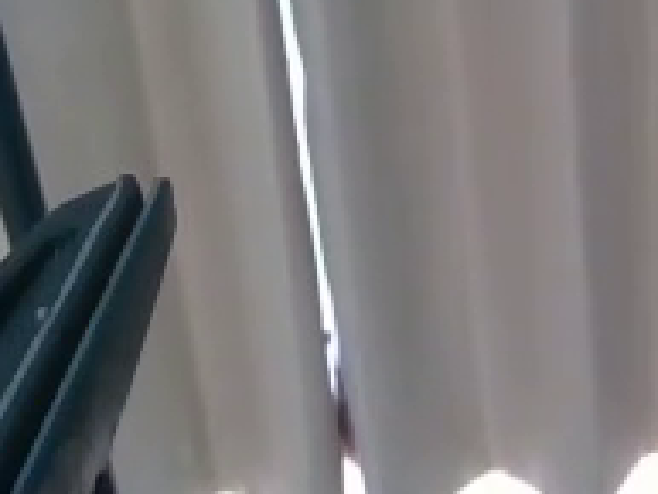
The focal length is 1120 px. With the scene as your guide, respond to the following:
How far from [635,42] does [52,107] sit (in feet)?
1.478

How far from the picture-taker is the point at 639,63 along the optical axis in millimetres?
852

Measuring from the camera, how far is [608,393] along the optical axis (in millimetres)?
1004

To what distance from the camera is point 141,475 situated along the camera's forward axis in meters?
1.072

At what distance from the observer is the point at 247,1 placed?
0.838 metres

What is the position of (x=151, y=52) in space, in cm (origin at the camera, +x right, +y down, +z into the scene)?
(-13.5, -15.1, 89.0)

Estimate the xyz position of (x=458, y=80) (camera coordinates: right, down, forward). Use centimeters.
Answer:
(10.3, -13.3, 87.4)

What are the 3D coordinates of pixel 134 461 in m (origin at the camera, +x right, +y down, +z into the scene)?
(-0.177, 0.200, 1.065)

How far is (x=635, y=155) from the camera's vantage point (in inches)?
35.08

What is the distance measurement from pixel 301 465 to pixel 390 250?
0.249m

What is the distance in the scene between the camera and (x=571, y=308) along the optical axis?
0.960m

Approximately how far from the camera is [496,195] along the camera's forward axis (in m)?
0.919

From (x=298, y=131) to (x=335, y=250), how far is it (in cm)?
10.8

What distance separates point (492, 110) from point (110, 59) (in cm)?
29.8

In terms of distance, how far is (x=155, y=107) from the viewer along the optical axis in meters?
0.915

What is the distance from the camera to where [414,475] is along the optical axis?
1061mm

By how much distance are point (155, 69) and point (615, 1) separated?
36.1 cm
